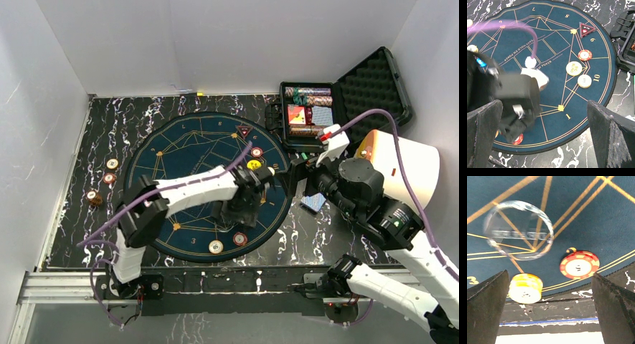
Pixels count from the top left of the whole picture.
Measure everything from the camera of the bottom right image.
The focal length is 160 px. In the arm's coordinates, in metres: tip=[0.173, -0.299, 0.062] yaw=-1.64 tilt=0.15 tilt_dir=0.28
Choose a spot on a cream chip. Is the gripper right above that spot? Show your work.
Cream chip: pixel (525, 288)
Going straight down, the gripper lands at: (550, 249)
Gap right in the image ≈ -0.030 m
Gap up in the image ≈ -0.052 m
Image right, in the arm's axes = (cos(yaw), sin(yaw)) = (cos(-1.64), sin(-1.64)) = (-0.069, -0.998)
Image up, in the arm's axes = (-sin(yaw), cos(yaw)) = (0.998, -0.069)
Move = gap right * image right + gap up * image up = -0.030 * (-0.069, -0.998) + (-0.052) * (0.998, -0.069) = (-0.050, 0.034) m
Goal = tip + move = (0.173, -0.299) + (-0.050, 0.034) = (0.123, -0.265) m
Length of the move = sqrt((-0.050)^2 + 0.034^2) = 0.060 m
Lined up (within 0.02 m)? 0.060 >= 0.02, so no
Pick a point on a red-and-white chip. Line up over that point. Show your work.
Red-and-white chip: pixel (579, 265)
Going straight down, the gripper lands at: (550, 249)
Gap right in the image ≈ 0.032 m
Gap up in the image ≈ -0.017 m
Image right, in the arm's axes = (cos(yaw), sin(yaw)) = (cos(-1.64), sin(-1.64)) = (-0.069, -0.998)
Image up, in the arm's axes = (-sin(yaw), cos(yaw)) = (0.998, -0.069)
Move = gap right * image right + gap up * image up = 0.032 * (-0.069, -0.998) + (-0.017) * (0.998, -0.069) = (-0.019, -0.031) m
Goal = tip + move = (0.173, -0.299) + (-0.019, -0.031) = (0.154, -0.330) m
Length of the move = sqrt((-0.019)^2 + (-0.031)^2) = 0.036 m
Already lined up (within 0.02 m)? 0.036 >= 0.02, so no
